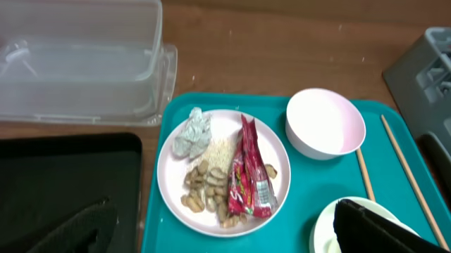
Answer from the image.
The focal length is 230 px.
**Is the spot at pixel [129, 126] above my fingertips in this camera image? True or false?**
true

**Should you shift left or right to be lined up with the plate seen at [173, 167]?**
left

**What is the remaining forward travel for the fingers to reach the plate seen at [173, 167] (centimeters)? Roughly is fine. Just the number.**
20

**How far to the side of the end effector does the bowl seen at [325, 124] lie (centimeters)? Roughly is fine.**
right by 17

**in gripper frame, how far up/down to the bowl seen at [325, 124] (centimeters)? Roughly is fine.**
down by 9

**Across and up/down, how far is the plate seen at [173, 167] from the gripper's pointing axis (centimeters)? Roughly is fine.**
left by 8; down by 12

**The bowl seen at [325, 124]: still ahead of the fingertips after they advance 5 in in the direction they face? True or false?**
true

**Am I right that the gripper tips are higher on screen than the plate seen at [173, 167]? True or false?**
false

